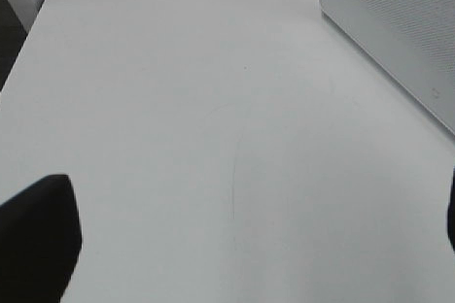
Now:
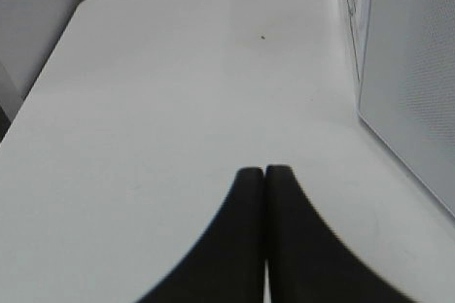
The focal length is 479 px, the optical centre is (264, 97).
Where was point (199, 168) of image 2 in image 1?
[191, 55]
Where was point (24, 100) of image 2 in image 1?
[38, 12]
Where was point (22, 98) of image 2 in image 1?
[36, 11]
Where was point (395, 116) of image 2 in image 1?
[347, 3]
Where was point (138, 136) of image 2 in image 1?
[139, 34]
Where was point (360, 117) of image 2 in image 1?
[322, 12]
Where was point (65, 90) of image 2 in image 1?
[73, 2]
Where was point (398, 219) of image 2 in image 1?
[349, 83]
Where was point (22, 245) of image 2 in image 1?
[53, 113]
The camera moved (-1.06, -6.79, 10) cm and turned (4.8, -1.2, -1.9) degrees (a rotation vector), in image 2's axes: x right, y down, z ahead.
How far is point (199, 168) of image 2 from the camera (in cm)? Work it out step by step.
Match in image 1: (191, 55)
Lens distortion: small
Corrected for the turn = (191, 55) rotated by (-4.8, 1.2, 1.9) degrees = (202, 93)
Parallax in y = 93 − 168 = -75 px
Pixels from centre = 93 − 97 = -4 px
Depth = (focal length × move down − pixels from centre × move ahead) / parallax = (479 × (-6.79) − (-4) × 10) / (-75) = (-3252.41 − (-40)) / (-75) = -3212.41 / (-75) = 42.8 cm
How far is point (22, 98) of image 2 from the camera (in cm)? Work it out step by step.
Match in image 1: (36, 11)
Lens distortion: small
Corrected for the turn = (36, 11) rotated by (-4.8, 1.2, 1.9) degrees = (53, 45)
Parallax in y = 45 − 98 = -53 px
Pixels from centre = 45 − 97 = -52 px
Depth = (focal length × move down − pixels from centre × move ahead) / parallax = (479 × (-6.79) − (-52) × 10) / (-53) = (-3252.41 − (-520)) / (-53) = -2732.41 / (-53) = 51.6 cm
